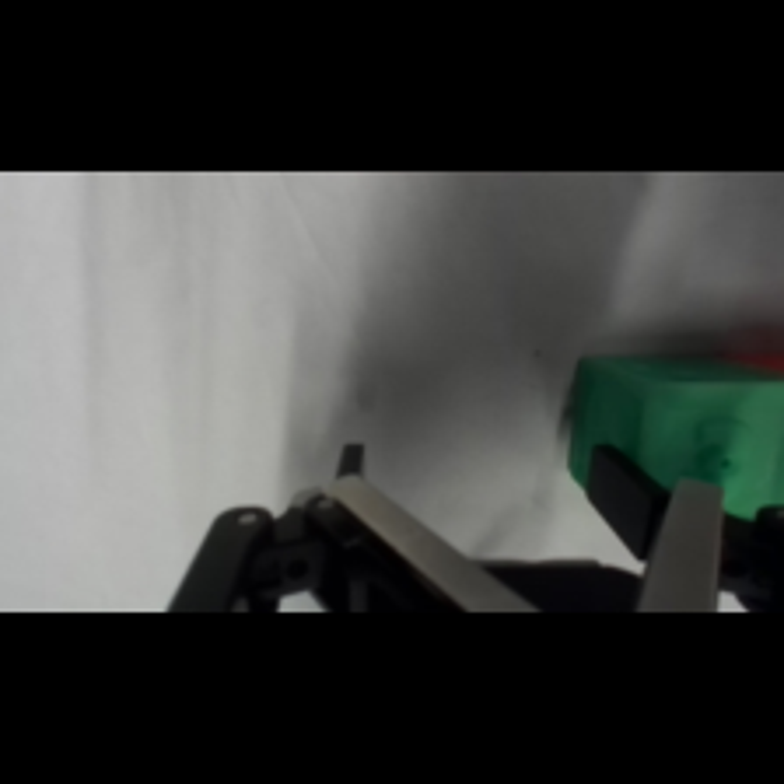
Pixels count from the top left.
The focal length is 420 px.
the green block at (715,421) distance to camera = 13.1 centimeters
